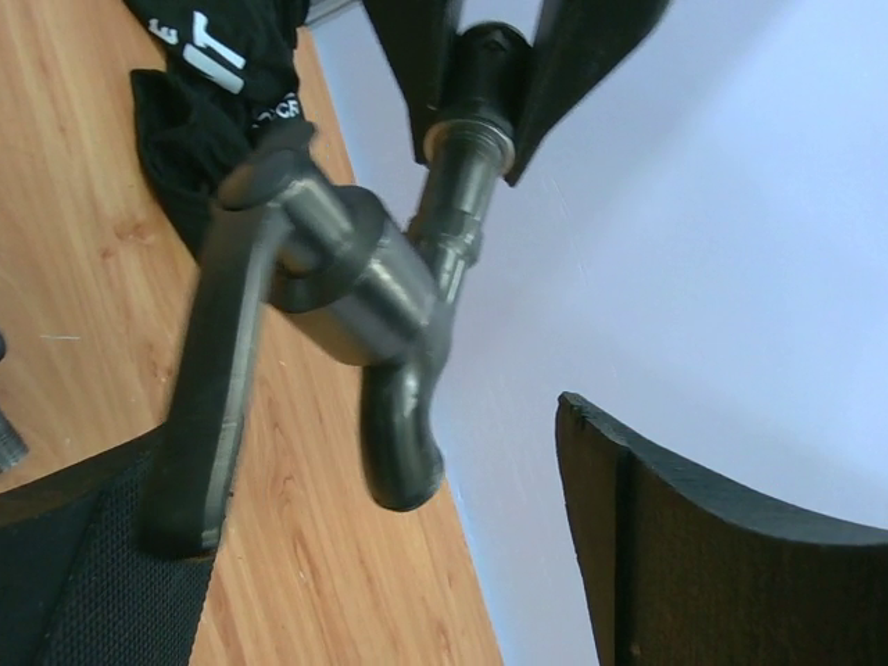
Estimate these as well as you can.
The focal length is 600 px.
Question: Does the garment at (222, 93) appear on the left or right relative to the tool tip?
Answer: left

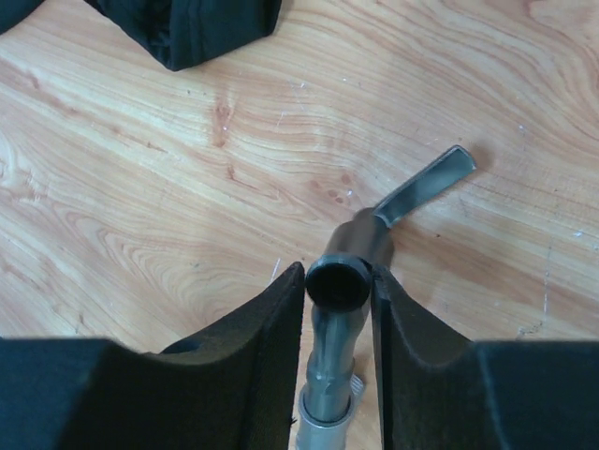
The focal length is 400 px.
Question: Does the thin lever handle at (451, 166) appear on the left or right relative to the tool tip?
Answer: right

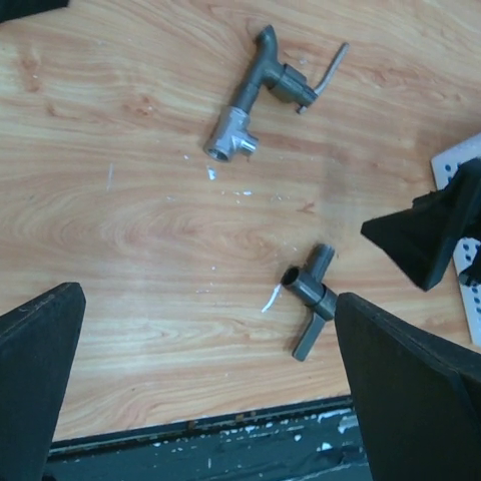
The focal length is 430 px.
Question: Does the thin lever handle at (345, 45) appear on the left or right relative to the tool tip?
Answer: right

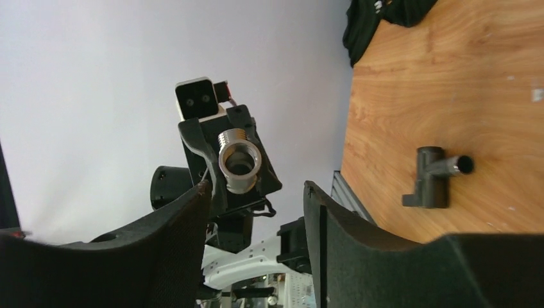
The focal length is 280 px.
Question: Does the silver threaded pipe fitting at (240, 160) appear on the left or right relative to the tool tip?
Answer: left

